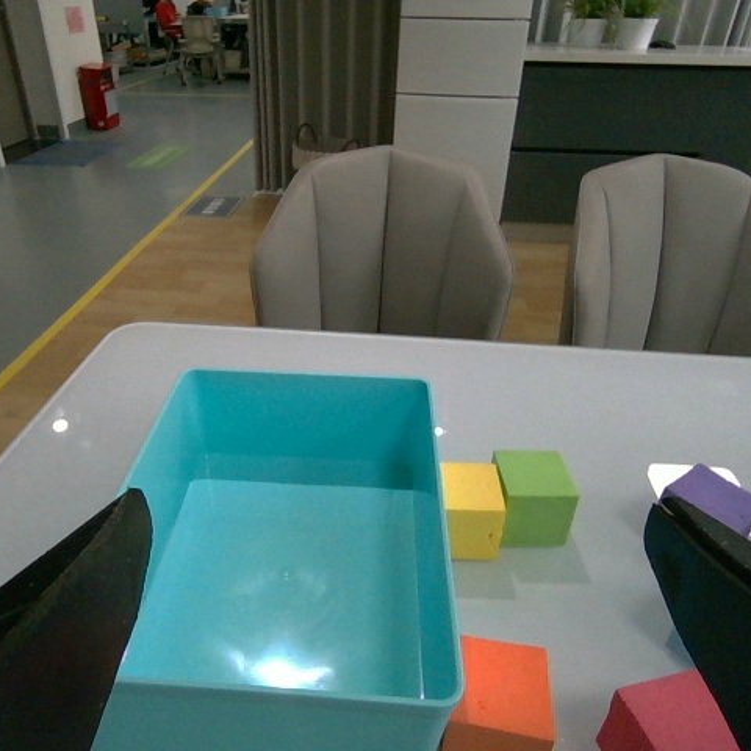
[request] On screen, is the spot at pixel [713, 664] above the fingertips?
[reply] no
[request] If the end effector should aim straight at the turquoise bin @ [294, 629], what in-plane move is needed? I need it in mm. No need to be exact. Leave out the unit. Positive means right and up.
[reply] (-41, -334)
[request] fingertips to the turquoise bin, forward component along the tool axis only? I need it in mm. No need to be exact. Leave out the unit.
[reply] 244
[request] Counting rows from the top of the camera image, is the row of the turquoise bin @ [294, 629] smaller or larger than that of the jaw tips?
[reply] larger
